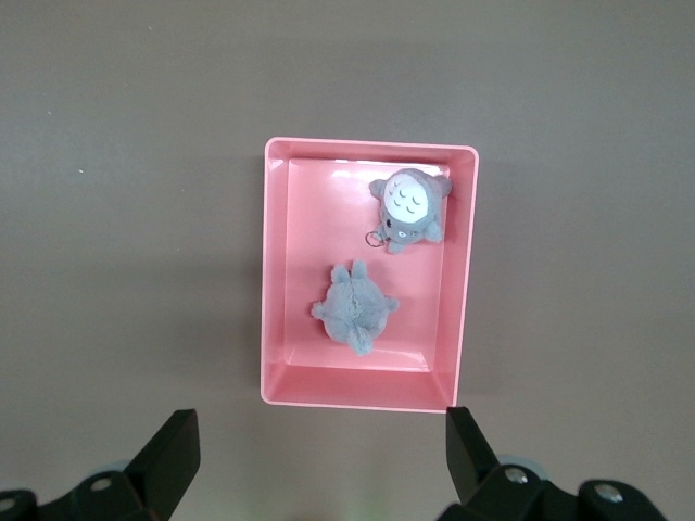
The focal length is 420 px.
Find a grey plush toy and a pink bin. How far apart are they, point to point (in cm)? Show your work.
Grey plush toy: pixel (355, 308), depth ≈ 53.0 cm
Pink bin: pixel (321, 211), depth ≈ 58.0 cm
Gap in the image plane ≈ 13.7 cm
Depth gap = 58.0 − 53.0 = 5.0 cm
Total distance = √(gap in the image plane² + depth gap²) = √(13.7² + 5.0²) = 14.6 cm
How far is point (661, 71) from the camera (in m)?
0.541
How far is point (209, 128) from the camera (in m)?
0.566
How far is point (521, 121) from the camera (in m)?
0.555
